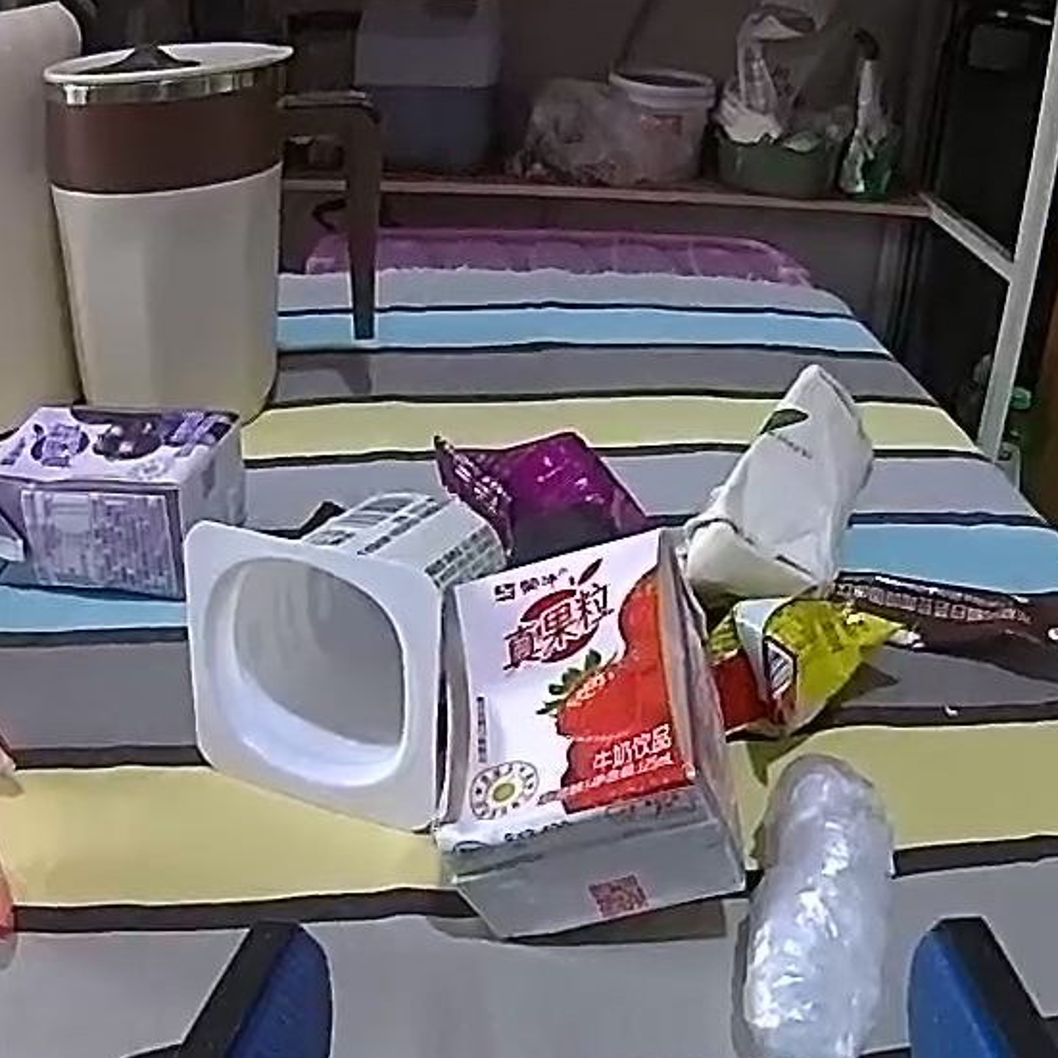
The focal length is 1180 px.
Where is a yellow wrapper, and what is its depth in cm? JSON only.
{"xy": [797, 653], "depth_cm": 27.6}
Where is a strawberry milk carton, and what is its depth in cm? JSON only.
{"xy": [596, 730], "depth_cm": 22.1}
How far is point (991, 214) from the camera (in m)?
1.25
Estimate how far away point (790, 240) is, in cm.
147.5
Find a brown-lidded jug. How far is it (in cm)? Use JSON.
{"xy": [173, 231], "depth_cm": 36.2}
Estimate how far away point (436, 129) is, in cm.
124.3
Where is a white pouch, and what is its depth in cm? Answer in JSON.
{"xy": [797, 480], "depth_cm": 31.7}
